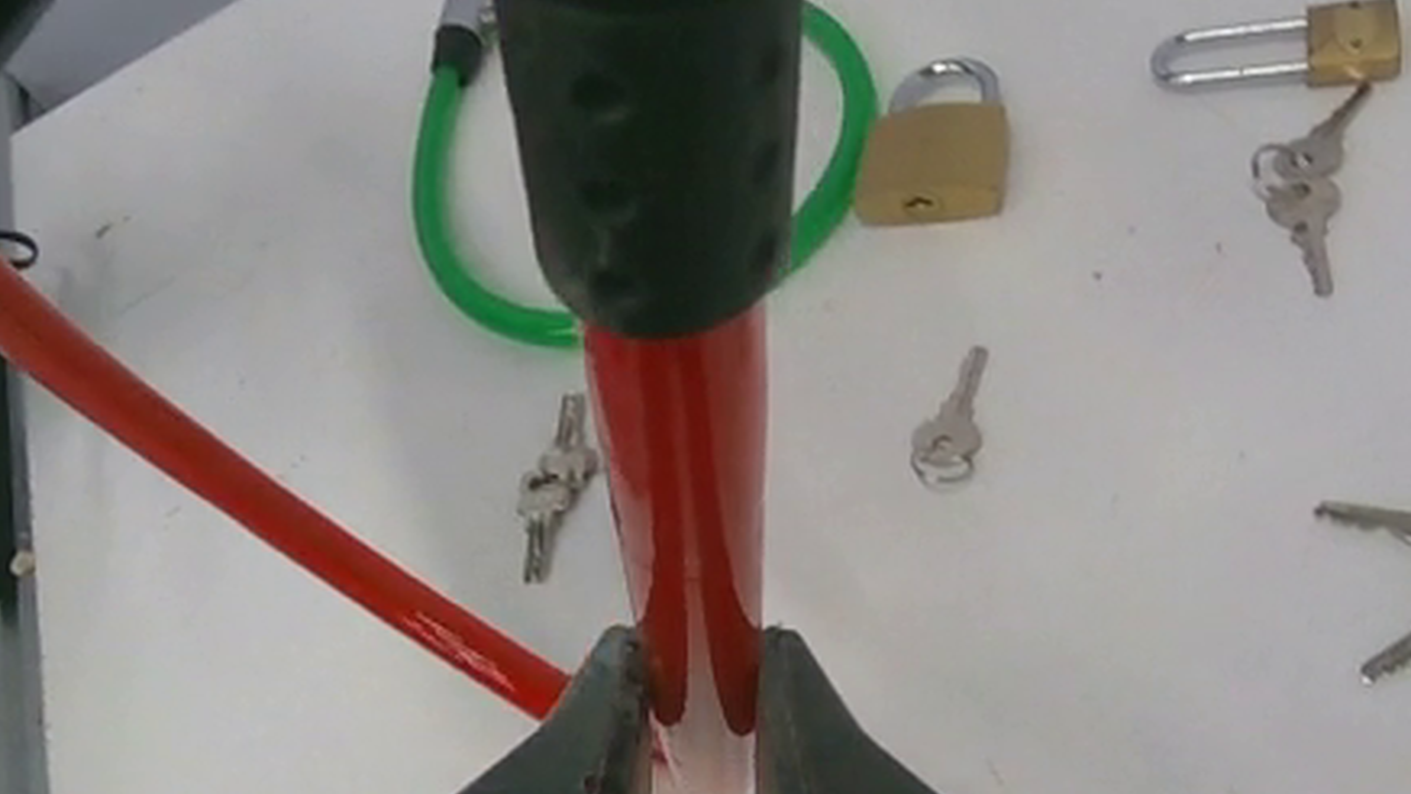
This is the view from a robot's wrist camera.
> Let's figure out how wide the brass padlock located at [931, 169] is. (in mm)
Approximately 46 mm.
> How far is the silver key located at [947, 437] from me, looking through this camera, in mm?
Approximately 369 mm.
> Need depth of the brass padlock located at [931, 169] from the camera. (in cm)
Approximately 41.2 cm.
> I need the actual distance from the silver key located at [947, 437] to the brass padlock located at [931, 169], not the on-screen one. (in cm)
Approximately 10.0 cm.
